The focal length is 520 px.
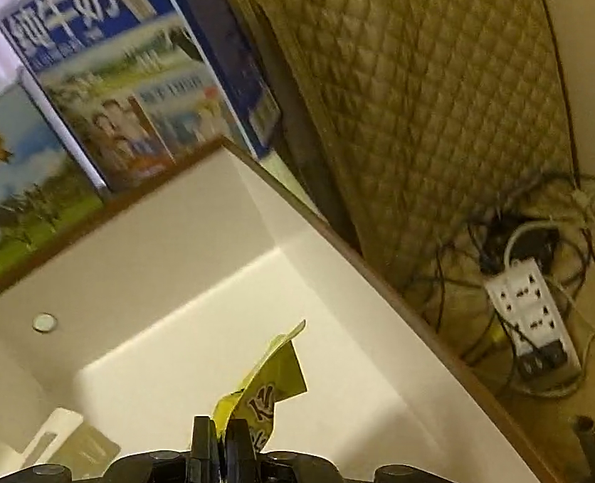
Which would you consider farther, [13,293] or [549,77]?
[549,77]

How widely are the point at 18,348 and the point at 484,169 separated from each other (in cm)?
66.3

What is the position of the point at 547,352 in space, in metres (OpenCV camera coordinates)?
(0.297, 0.120, 0.568)

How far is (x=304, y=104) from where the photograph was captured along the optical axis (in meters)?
0.654

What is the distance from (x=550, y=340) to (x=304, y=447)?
40.6cm

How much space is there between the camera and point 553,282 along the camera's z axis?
69.6 centimetres

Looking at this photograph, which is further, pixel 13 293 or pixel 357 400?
pixel 13 293

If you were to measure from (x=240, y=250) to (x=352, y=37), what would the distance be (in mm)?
340

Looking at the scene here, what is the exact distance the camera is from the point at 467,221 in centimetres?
80.2

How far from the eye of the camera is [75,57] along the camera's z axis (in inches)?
20.30

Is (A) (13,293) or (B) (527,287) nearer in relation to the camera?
(A) (13,293)

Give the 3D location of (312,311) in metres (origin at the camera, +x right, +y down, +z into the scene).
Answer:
(0.011, 0.050, 0.386)

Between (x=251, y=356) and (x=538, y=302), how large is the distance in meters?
0.401

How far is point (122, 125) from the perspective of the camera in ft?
1.883

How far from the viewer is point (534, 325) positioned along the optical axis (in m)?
0.596

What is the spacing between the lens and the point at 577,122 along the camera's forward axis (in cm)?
75.7

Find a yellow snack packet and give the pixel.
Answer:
(270, 388)

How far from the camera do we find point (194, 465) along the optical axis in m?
0.093
